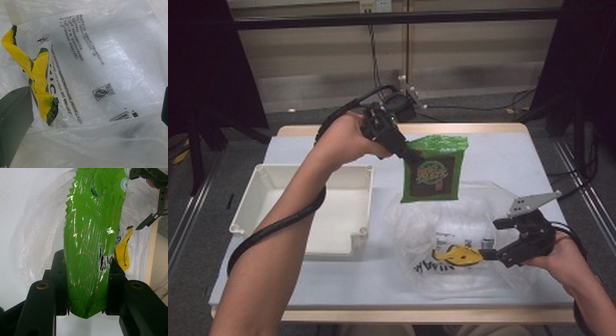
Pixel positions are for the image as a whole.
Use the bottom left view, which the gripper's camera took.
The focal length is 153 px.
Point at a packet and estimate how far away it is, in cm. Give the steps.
Pixel: (91, 241)
Opposite edges: (63, 235), (115, 244)
Span in the image = sqrt((115 - 63)**2 + (244 - 235)**2) = 53 px
Real span ~ 2.8 cm
Distance = focal length * real span / span in the image = 153 * 2.8 / 53 = 8.1 cm
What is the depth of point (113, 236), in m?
0.082
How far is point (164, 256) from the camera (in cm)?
50.1
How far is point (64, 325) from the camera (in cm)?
30.9
